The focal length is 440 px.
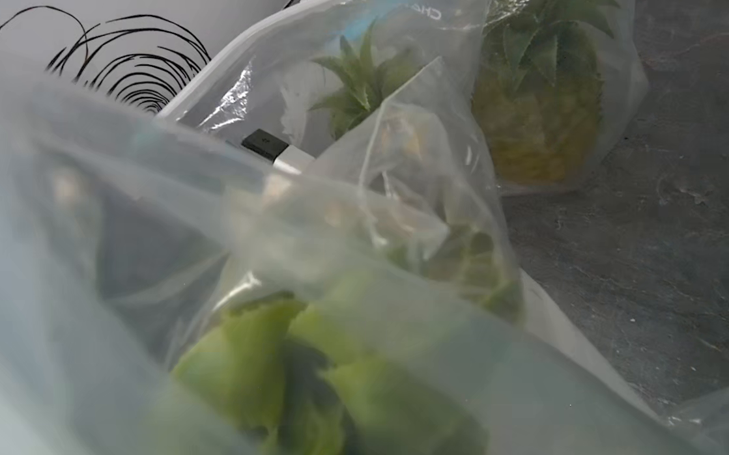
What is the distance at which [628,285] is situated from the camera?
421mm

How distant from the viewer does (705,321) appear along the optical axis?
39.7cm

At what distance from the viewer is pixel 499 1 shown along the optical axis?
0.274 meters

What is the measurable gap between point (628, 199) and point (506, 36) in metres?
0.232

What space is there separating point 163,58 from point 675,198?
71.1 centimetres

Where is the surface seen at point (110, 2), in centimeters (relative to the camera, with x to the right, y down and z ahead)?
(-38.2, -31.4, 57.9)

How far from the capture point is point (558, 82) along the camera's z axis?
34.1 centimetres

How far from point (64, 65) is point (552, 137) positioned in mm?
655

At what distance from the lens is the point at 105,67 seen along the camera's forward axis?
0.624 meters

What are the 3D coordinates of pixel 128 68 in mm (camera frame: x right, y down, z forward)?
(-388, -243, 649)

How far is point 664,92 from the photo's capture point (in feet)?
1.522

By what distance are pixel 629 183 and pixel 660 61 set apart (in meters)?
0.137

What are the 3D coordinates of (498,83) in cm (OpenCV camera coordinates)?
(10.1, -10.6, 34.2)

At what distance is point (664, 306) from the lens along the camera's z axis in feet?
1.341

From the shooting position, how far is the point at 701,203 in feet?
1.391

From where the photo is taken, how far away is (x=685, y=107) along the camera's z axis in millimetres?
454
